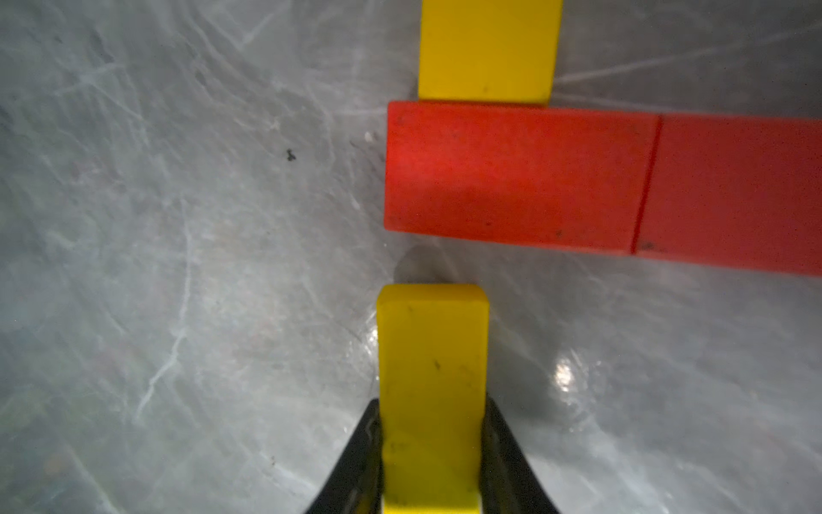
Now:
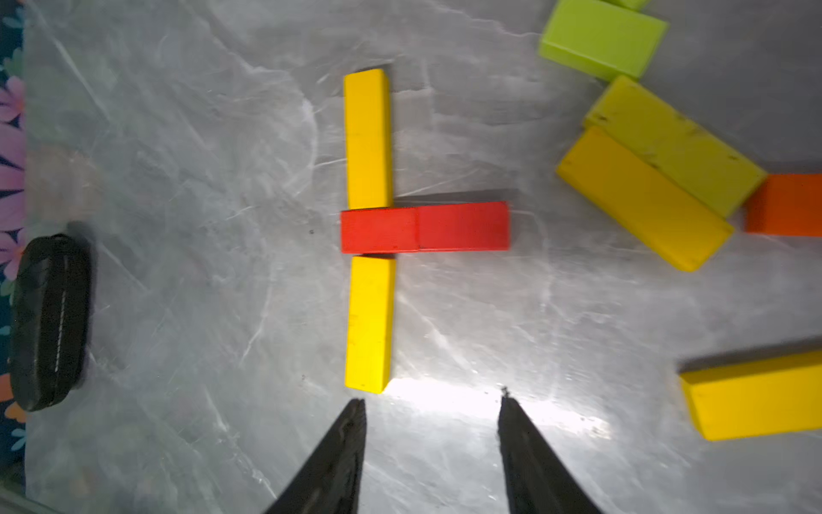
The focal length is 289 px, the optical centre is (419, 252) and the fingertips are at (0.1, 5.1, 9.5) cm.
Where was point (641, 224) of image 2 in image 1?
out of view
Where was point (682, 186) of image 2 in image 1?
out of view
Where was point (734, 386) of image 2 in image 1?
out of view
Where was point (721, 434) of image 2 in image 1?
out of view
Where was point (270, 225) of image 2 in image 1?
[176, 122]
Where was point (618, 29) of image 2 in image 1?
out of view
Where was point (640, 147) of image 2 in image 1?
out of view
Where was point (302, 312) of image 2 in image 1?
[269, 340]
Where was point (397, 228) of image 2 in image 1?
[576, 179]
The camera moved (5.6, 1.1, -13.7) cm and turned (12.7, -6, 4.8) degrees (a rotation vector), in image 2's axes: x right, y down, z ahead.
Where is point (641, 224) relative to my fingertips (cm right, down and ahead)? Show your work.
Same point in image 1: out of view, so can't triangulate
Depth by eye ≈ 16.4 cm
Right of the camera = (x - centre x) · depth / focal length = (641 - 419) · 16.4 / 289 = 12.6 cm
Down from the camera = (y - centre y) · depth / focal length = (224 - 252) · 16.4 / 289 = -1.6 cm
From the fingertips = (right, down, depth) - fingertips = (12.6, -1.6, 16.4) - (0.1, 5.1, 9.5) = (12.5, -6.7, 6.9) cm
Between the fingers? no
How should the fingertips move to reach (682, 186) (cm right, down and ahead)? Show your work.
Same point in image 1: out of view, so can't triangulate
Depth by eye ≈ 15.9 cm
Right of the camera ≈ 14.5 cm
Down from the camera ≈ -3.4 cm
From the fingertips = (right, down, depth) - fingertips = (14.5, -3.4, 15.9) - (0.1, 5.1, 9.5) = (14.4, -8.5, 6.4) cm
Between the fingers? no
